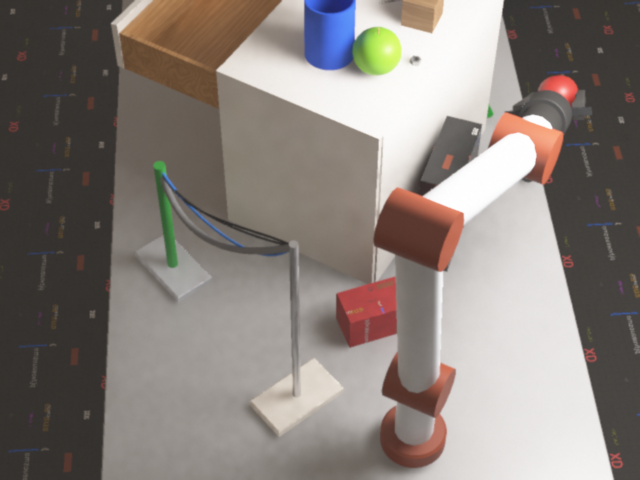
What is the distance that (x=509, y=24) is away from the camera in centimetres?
361.9

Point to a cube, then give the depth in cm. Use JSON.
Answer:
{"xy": [422, 14], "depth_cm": 203.1}

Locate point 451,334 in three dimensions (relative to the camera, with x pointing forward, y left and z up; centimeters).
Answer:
(211.4, -21.5, -15.4)

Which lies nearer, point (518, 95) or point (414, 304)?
point (414, 304)

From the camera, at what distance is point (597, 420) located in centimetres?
201.0

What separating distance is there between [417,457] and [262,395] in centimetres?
26.5

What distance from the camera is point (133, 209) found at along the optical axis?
2285 mm

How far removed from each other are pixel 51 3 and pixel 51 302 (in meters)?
1.069

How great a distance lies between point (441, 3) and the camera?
2.049 metres

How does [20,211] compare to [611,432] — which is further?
[20,211]

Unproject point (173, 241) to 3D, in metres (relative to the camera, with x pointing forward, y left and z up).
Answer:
(2.134, 0.241, -0.002)

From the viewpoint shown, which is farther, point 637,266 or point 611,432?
point 637,266

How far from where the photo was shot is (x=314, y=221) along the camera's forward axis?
2.136 metres

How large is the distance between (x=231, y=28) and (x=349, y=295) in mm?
517

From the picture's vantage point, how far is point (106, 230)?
3.136 meters

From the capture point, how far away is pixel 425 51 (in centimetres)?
202.7

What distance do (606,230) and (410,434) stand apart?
54.22 inches

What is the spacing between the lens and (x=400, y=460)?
6.377ft
